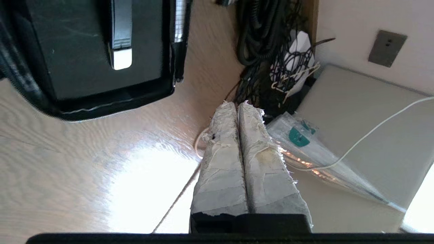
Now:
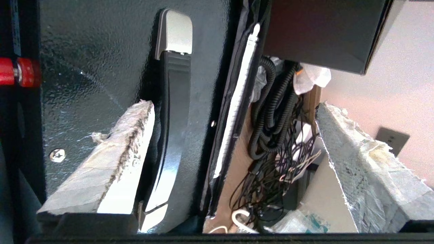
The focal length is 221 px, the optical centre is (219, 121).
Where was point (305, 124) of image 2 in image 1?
[300, 32]
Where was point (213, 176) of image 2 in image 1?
[175, 40]
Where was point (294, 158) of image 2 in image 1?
[288, 68]
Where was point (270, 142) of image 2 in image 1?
[261, 49]
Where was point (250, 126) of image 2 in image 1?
[237, 29]
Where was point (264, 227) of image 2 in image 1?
hidden
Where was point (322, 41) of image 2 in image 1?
out of view
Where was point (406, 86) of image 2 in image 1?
out of view
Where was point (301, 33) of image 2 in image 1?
out of view
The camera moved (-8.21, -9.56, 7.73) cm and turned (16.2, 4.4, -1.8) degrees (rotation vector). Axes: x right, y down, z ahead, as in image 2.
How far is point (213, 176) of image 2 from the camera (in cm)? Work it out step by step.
In image 1: (175, 40)
Lens distortion: small
Without the rotation = (175, 40) rotated by (-16.2, -4.4, 1.8) degrees = (162, 104)
Disparity in y = 104 − 176 = -72 px
Pixels from centre = 104 − 121 = -17 px
Depth = (focal length × move down − pixels from centre × move ahead) / disparity = (221 × (-9.56) − (-17) × 7.73) / (-72) = (-2112.76 − (-131.41)) / (-72) = -1981.35 / (-72) = 27.5 cm
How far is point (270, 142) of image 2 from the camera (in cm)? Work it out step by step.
In image 1: (261, 49)
Lens distortion: small
Without the rotation = (261, 49) rotated by (-16.2, -4.4, 1.8) degrees = (243, 115)
Disparity in x = 243 − 270 = -27 px
Pixels from centre = 243 − 219 = 24 px
Depth = (focal length × move right − pixels from centre × move ahead) / disparity = (221 × (-8.21) − 24 × 7.73) / (-27) = (-1814.41 − 185.52) / (-27) = -1999.93 / (-27) = 74.1 cm
